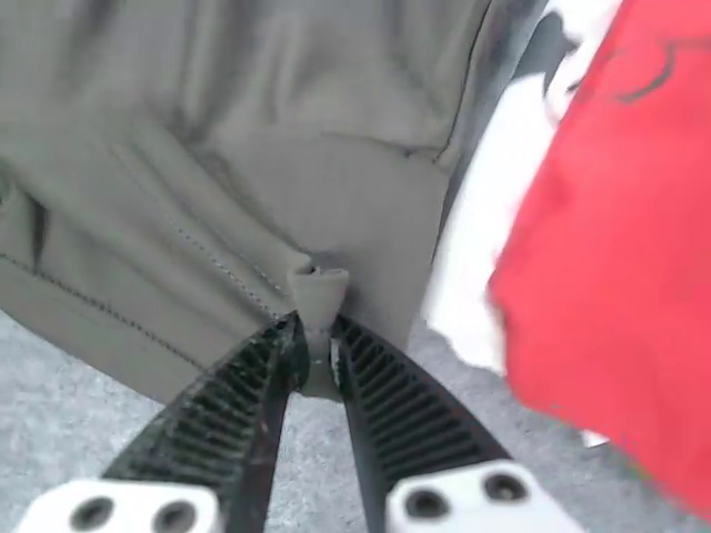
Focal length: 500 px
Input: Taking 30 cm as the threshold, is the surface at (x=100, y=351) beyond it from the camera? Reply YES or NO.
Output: NO.
